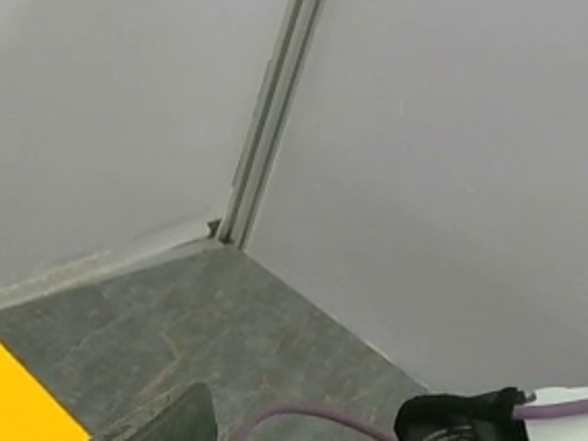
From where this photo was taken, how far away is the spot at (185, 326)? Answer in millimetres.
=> roughly 905 mm
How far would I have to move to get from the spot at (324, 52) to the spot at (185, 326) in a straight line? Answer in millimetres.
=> roughly 359 mm
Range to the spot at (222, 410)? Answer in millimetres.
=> roughly 801 mm
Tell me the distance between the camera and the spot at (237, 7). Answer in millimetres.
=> roughly 918 mm
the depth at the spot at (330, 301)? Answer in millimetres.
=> roughly 1062 mm
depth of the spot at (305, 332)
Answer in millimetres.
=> roughly 956 mm
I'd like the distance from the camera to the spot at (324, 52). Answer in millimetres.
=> roughly 987 mm
